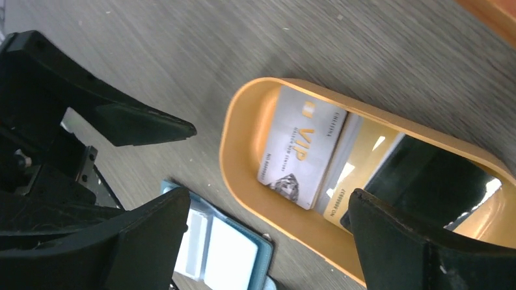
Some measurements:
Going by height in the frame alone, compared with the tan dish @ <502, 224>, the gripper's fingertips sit higher.
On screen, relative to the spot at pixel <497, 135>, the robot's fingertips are lower.
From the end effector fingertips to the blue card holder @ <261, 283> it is 167 millimetres.
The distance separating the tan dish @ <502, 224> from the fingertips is 130 millimetres.
